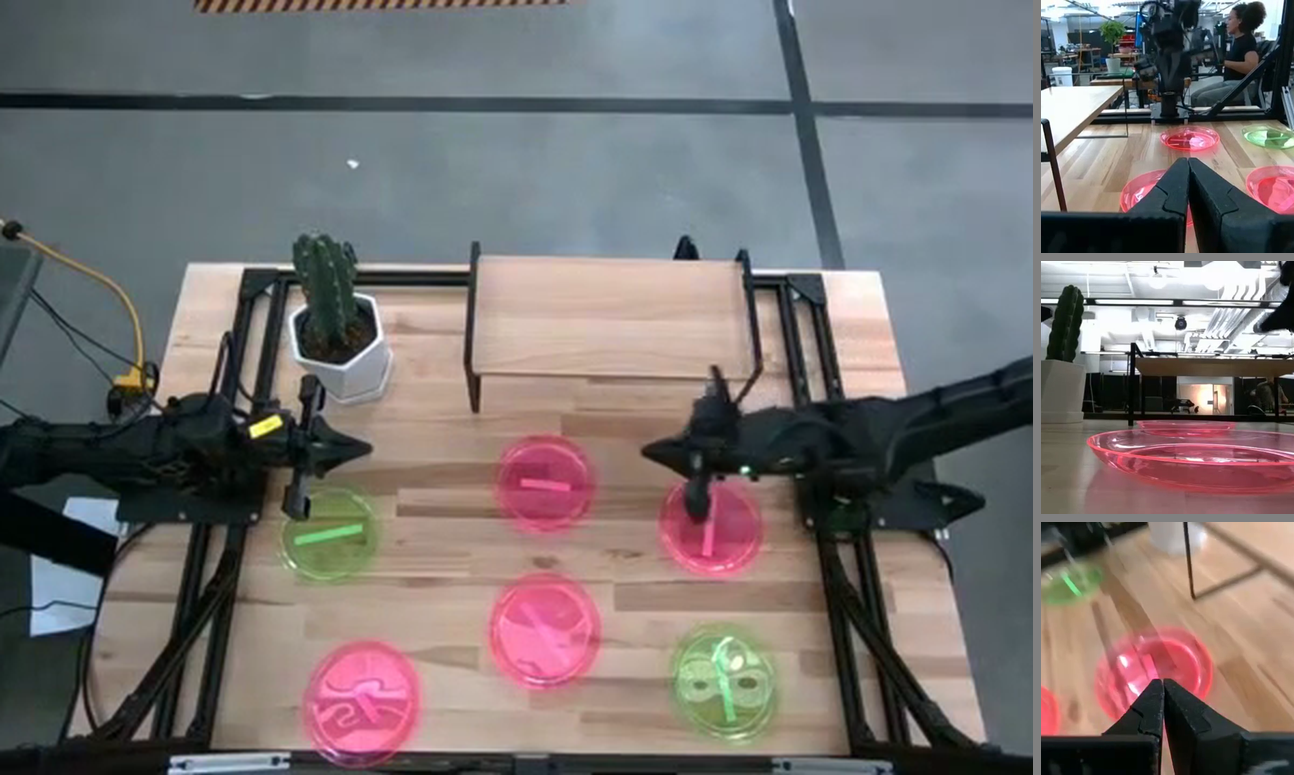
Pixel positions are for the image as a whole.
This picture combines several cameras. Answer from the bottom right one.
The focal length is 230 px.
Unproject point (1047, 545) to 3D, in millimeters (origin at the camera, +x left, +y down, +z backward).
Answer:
(351, -305, -631)

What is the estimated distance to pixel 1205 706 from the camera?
0.256 feet

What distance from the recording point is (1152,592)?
0.425 m

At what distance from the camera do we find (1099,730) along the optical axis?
0.902 ft

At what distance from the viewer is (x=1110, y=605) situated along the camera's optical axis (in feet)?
1.385

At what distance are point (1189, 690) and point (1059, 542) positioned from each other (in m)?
0.571

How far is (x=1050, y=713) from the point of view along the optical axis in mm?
298

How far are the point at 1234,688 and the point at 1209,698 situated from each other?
0.033 m

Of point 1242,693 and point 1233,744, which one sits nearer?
point 1233,744

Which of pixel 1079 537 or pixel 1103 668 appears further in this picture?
pixel 1079 537

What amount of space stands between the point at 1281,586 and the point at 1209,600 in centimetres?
11.1

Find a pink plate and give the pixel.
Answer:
[1154, 674]

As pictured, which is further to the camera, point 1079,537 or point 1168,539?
point 1079,537

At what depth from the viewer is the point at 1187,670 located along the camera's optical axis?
12.22 inches

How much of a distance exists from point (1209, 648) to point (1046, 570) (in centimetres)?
47.4

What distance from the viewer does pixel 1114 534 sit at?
0.587 meters

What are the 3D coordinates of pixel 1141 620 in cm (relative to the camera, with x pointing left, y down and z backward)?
(4.5, -4.7, -38.4)

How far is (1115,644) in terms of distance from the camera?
1.183 feet
